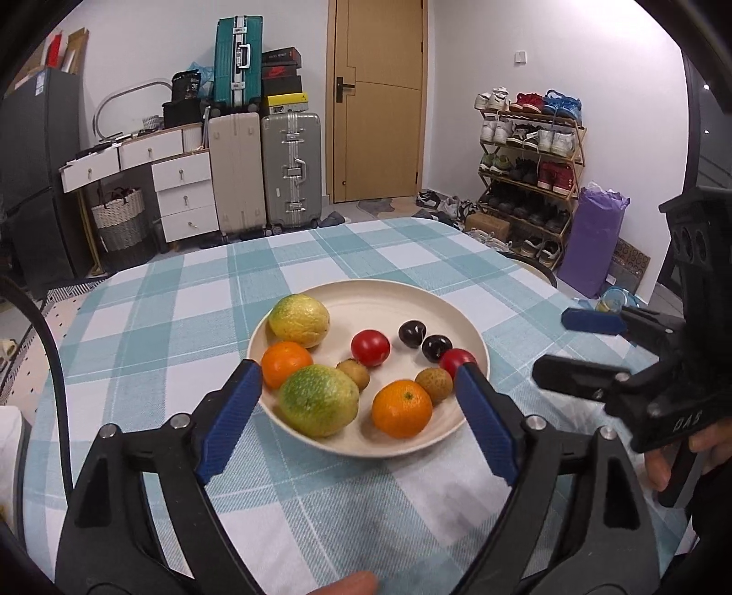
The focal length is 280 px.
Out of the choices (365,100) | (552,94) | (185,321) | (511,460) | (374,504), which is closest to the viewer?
(511,460)

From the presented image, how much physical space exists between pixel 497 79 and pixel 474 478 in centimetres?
237.0

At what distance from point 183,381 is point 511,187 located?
2048mm

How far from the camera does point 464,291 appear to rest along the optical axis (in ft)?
1.21

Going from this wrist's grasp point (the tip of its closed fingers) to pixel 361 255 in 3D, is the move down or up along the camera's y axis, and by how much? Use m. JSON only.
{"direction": "up", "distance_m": 0.085}

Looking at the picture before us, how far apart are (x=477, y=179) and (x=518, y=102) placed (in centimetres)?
80.8

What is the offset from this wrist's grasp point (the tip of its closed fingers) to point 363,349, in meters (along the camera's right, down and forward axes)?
(0.005, 0.020, 0.109)

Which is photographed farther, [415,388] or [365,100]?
[365,100]

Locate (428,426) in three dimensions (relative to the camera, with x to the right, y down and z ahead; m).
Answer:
(0.054, 0.108, 0.195)

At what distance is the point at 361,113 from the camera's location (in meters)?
2.02

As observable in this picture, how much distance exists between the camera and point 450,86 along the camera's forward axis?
191.7cm

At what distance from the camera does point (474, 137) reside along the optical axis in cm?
191.3

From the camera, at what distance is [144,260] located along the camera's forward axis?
143.9 cm

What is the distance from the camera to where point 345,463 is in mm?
172

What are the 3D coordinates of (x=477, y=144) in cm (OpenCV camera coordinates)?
(95.8, -114.5, 191.2)

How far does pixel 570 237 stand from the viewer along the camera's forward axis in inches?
49.50

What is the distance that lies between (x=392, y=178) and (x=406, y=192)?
0.22 m

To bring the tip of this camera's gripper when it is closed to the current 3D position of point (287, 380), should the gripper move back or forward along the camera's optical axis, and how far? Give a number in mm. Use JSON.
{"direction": "forward", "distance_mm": 52}

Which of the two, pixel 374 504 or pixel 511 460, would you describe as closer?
pixel 511 460

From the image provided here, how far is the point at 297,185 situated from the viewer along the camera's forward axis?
166.6 centimetres

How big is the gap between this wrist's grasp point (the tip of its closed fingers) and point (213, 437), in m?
0.08

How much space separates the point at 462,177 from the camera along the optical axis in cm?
216.8

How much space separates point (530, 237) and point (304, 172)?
4.926ft

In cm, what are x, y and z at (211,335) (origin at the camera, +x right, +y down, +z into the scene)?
(-16.4, 5.5, 28.0)

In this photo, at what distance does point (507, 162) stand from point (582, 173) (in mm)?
536

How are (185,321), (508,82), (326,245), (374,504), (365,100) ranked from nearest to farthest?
(374,504), (185,321), (326,245), (508,82), (365,100)

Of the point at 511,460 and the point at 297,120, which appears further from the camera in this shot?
the point at 297,120
